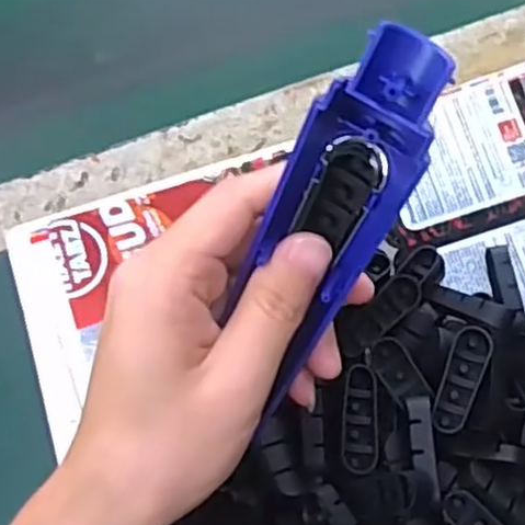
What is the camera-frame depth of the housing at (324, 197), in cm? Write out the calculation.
Opposite edges: (401, 26), (222, 325)
Real size across the view: about 11.8 cm
Size in the image = sqrt((401 - 222)^2 + (325 - 26)^2) = 348 px
Focal length: about 770 px
Depth = focal length * real size / size in the image = 770 * 11.8 / 348 = 26.1 cm
